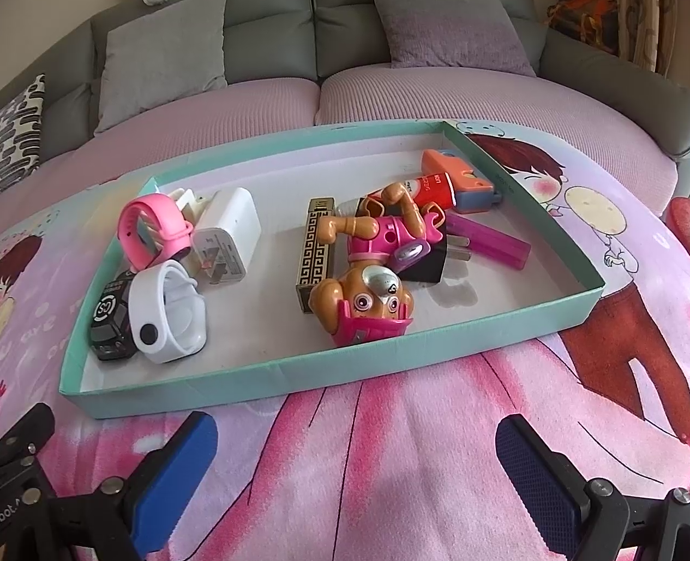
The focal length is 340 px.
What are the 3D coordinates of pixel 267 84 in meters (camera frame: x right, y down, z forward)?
(-0.187, -0.474, 0.695)

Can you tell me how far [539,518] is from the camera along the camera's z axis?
2.46 inches

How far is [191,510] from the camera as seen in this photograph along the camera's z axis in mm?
106

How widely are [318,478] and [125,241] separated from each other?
0.601ft

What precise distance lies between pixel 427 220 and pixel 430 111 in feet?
1.263

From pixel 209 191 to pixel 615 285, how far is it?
0.331 m

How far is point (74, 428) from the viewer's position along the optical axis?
13.3 cm

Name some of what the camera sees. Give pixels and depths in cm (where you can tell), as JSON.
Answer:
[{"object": "toy dog", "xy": [369, 280], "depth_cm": 13.6}, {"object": "black toy car", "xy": [108, 318], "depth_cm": 15.3}, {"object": "grey sofa", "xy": [325, 7]}, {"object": "gold patterned box", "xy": [315, 254], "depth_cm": 17.6}, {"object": "shallow teal tray", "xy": [292, 370], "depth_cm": 12.9}, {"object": "magenta lighter", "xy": [495, 242], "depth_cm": 18.9}]

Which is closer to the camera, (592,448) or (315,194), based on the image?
(592,448)

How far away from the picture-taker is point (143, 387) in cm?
12.2

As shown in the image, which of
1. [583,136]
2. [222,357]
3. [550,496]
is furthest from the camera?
[583,136]

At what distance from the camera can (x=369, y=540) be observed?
9.6 centimetres

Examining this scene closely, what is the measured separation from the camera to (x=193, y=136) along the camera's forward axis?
1.507ft

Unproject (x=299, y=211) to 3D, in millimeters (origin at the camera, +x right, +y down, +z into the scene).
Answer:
(-33, -51, 242)

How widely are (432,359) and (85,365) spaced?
0.631 ft

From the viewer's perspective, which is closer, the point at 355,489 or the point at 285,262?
the point at 355,489

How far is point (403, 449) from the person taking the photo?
12.2 cm

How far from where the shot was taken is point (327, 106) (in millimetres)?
548
